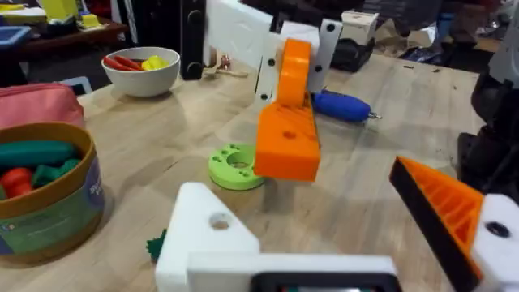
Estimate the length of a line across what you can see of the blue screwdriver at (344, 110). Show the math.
Real span ≈ 4.8 cm
Endpoints: (342, 120), (349, 95)
Apparent span = √((349 - 342)² + (120 - 95)²) = 26 px
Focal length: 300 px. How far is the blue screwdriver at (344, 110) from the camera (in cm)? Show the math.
Distance from the camera = focal length × real span / apparent span = 300 × 4.8 / 26 = 55.4 cm
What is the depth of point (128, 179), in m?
0.415
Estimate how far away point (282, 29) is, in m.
0.247
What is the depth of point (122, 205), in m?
0.375
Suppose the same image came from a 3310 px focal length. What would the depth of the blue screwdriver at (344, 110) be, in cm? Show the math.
Distance from the camera = focal length × real span / apparent span = 3310 × 4.8 / 26 = 611.1 cm
